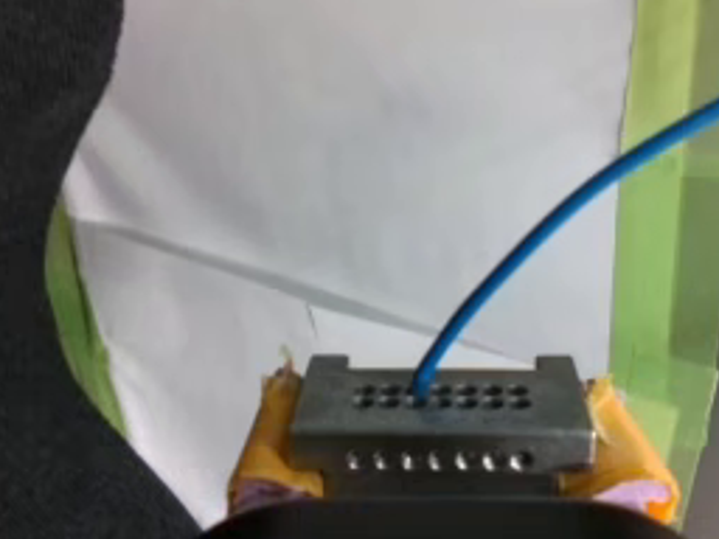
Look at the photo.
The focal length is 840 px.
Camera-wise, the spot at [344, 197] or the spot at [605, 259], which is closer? the spot at [605, 259]
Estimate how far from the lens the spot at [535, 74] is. 37.2 centimetres
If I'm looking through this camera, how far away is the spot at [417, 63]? 40.2 centimetres
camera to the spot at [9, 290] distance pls 59.7 centimetres
